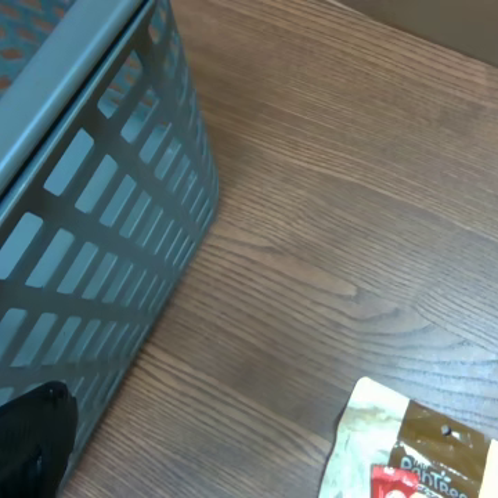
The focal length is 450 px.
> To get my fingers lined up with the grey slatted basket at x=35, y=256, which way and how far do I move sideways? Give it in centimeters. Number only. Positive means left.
10.6
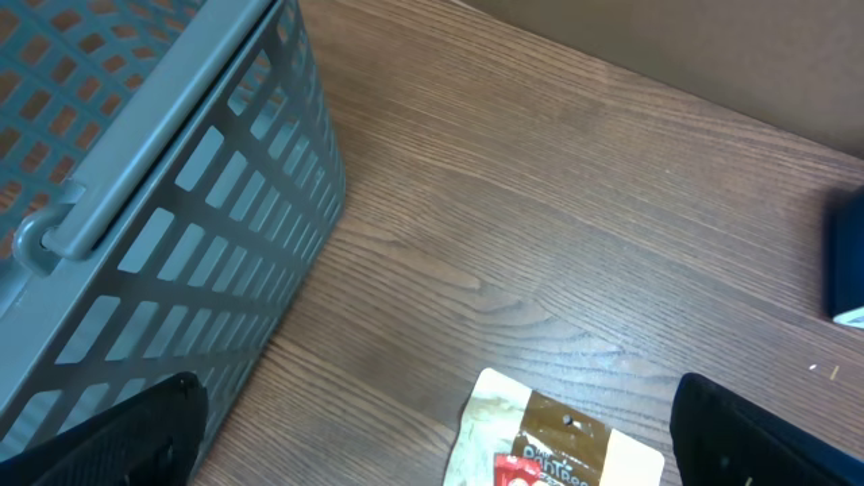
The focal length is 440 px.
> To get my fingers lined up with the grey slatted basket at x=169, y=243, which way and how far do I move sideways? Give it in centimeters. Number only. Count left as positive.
10.6
